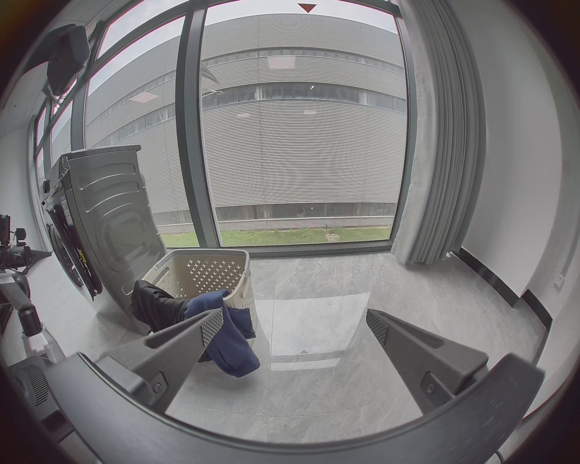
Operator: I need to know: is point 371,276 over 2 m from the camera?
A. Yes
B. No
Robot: B
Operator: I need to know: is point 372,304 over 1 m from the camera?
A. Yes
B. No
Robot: B
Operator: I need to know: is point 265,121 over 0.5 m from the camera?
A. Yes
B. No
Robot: A
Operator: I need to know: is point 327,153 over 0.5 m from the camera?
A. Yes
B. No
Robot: A
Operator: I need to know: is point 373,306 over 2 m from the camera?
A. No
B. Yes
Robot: A
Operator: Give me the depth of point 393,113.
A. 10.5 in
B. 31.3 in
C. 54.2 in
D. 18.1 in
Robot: B
